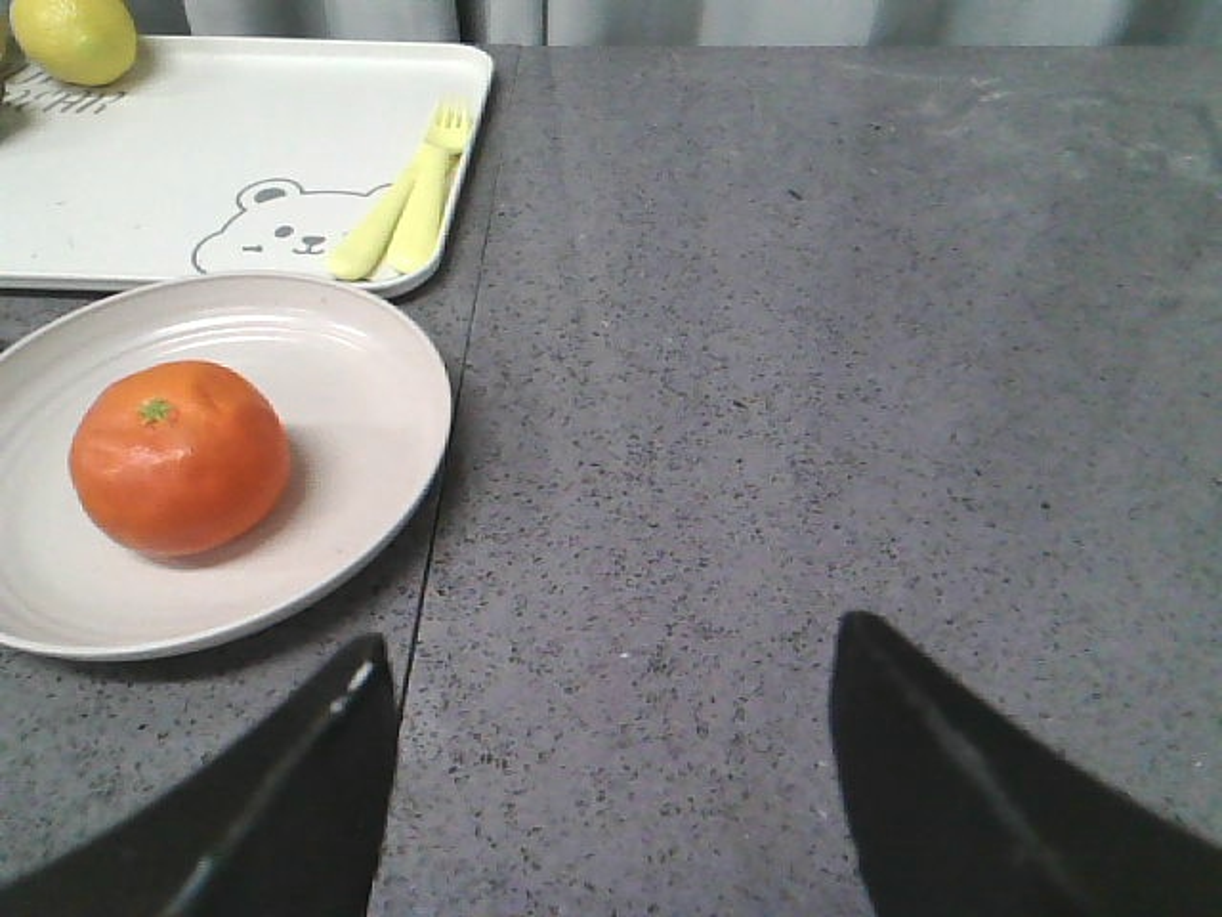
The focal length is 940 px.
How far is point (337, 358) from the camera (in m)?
0.42
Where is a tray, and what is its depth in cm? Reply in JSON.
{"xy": [235, 153], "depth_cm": 54.7}
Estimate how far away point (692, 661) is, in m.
0.32
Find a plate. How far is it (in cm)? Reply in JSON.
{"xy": [350, 371], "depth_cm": 41.3}
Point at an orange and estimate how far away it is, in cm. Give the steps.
Pixel: (180, 463)
Edges: (136, 373), (222, 544)
Apparent size = sqrt((222 - 136)^2 + (544 - 373)^2) = 191 px
Actual size: about 6.7 cm
Distance from the camera = focal length * actual size / apparent size = 940 * 6.7 / 191 = 33.0 cm
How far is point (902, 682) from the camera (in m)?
0.09
